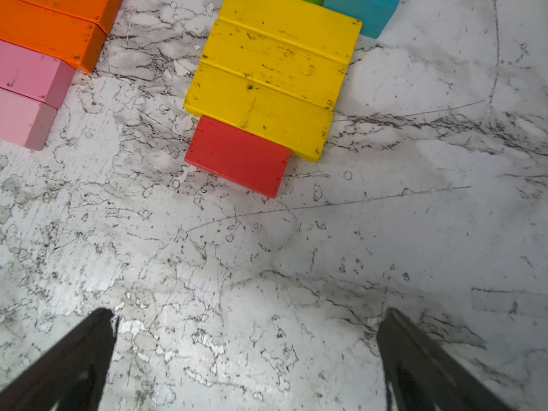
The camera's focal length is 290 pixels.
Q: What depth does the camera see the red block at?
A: Approximately 0.177 meters
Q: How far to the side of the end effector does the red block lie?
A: 0.014 meters to the left
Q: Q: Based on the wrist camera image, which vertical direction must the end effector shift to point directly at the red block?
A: Up
